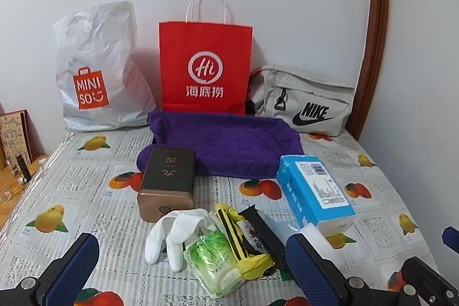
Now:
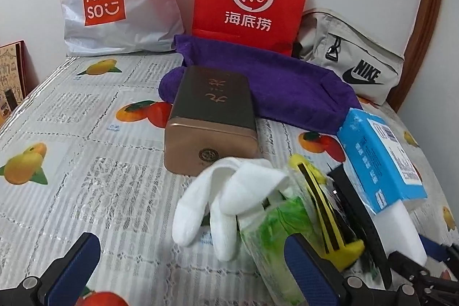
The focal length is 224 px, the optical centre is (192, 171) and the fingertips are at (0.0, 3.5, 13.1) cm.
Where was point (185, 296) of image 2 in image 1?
[154, 292]
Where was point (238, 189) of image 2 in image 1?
[177, 229]
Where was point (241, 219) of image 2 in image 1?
[186, 246]
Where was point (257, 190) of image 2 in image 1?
[187, 228]
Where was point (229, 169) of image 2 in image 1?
[172, 217]
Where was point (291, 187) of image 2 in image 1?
[213, 225]
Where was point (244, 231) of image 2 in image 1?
[184, 252]
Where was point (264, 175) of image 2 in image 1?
[190, 220]
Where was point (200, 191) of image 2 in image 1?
[157, 232]
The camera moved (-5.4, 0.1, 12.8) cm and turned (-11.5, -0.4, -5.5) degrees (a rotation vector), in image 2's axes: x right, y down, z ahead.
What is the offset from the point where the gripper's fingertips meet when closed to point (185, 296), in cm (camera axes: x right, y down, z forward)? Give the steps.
Match in image 1: (154, 292)
Lens distortion: too large to triangulate
Depth ≈ 15.0 cm
Right of the camera ≈ -0.5 cm
Down from the camera ≈ 9.4 cm
From the fingertips = (right, down, depth) - fingertips = (-0.5, 9.4, 15.0) - (0.0, 3.5, 13.1) = (-0.5, 5.9, 1.9) cm
Would the fingertips close on that exact spot? no
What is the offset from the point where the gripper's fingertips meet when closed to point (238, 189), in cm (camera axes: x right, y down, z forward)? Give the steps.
Match in image 1: (177, 229)
Lens distortion: small
Corrected for the turn = (177, 229) rotated by (11.5, 0.4, 5.5) degrees = (176, 181)
Shift in x = 176 - 238 = -62 px
Pixels from centre = 176 - 192 = -16 px
Depth = (focal length * move right - pixels from centre * move ahead) / shift = (224 * (-5.4) - (-16) * 12.8) / (-62) = (-1209.6 - (-204.8)) / (-62) = -1004.8 / (-62) = 16.2 cm
Right of the camera = (x - centre x) * depth / focal length = (238 - 192) * 16.2 / 224 = 3.3 cm
Down from the camera = (y - centre y) * depth / focal length = (189 - 171) * 16.2 / 224 = 1.3 cm
From the fingertips = (right, down, depth) - fingertips = (3.3, 1.3, 16.2) - (0.0, 3.5, 13.1) = (3.3, -2.2, 3.1) cm
Would the fingertips close on that exact spot? no
